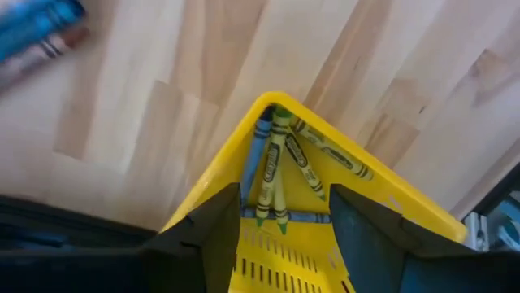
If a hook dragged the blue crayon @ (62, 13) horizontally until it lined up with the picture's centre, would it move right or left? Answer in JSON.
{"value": "right"}
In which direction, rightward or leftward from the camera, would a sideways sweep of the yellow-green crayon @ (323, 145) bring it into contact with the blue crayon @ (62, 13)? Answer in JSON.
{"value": "leftward"}
